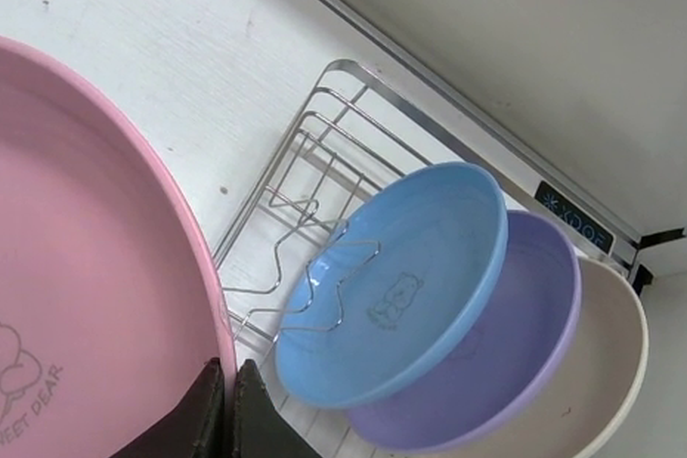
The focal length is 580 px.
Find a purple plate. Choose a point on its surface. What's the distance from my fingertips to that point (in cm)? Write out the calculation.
Where the fingertips would meet: at (233, 373), depth ≈ 14.9 cm
Purple plate: at (501, 365), depth ≈ 36.4 cm
Forward = object depth - fingertip depth = 36.4 - 14.9 = 21.5 cm
Right of the fingertips ≈ 16.0 cm
Down from the fingertips ≈ 1.9 cm
Straight-line distance = √(forward² + right² + down²) = √(21.5² + 16.0² + 1.9²) = 26.9 cm
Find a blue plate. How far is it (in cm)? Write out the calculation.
Position in the image: (402, 281)
Opposite edges: (310, 404), (485, 170)
Apparent span = √((485 - 310)² + (404 - 170)²) = 292 px
Actual span ≈ 18.6 cm
Distance = focal length · actual span / apparent span = 580 · 18.6 / 292 = 36.9 cm
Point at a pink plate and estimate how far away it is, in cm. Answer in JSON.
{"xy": [2, 293], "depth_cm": 18.4}
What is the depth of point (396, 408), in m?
0.410
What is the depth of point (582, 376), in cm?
38.7
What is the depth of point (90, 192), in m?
0.169
